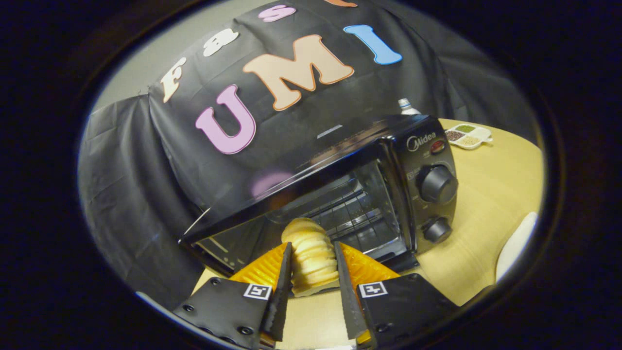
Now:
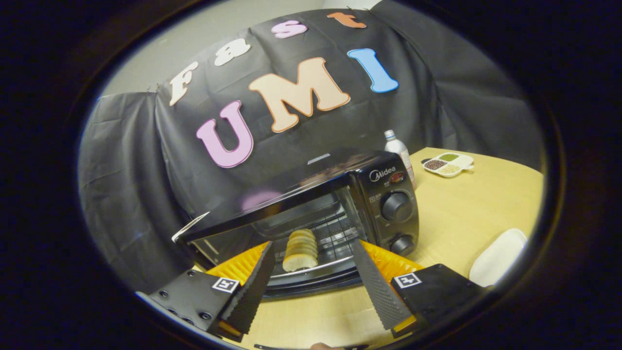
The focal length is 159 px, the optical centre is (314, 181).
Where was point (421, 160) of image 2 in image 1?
hidden
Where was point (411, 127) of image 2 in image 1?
[421, 98]
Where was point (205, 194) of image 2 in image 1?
[213, 184]
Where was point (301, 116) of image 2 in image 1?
[303, 92]
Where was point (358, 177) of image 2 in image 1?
[391, 146]
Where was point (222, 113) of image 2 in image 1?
[219, 100]
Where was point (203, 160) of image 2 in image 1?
[206, 149]
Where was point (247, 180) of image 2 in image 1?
[254, 164]
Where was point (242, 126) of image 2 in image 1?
[241, 109]
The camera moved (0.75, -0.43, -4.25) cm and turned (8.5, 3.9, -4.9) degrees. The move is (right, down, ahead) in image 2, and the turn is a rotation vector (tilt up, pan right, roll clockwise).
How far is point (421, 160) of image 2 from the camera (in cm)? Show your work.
Same point in image 1: hidden, so can't triangulate
Depth ≈ 57.7 cm
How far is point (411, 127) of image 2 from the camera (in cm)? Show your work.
Same point in image 1: (421, 98)
Lens distortion: too large to triangulate
Depth ≈ 62.0 cm
